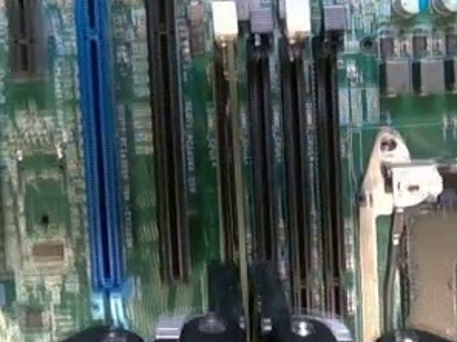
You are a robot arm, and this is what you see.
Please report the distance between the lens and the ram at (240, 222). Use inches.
about 7.5 in

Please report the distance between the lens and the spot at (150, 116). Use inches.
about 7.4 in

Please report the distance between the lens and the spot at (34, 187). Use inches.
about 7.4 in

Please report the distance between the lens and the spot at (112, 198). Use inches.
about 7.2 in

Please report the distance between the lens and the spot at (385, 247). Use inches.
about 7.7 in

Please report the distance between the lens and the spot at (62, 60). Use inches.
about 7.2 in

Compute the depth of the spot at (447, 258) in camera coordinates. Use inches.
about 7.8 in

